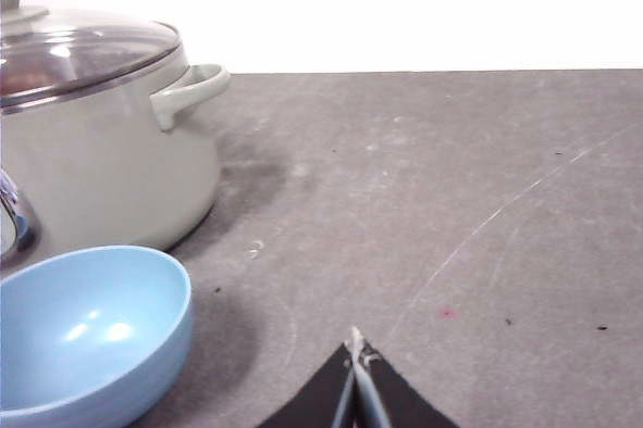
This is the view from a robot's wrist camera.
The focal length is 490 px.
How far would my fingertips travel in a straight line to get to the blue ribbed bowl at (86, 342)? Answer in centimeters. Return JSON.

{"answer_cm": 22.5}

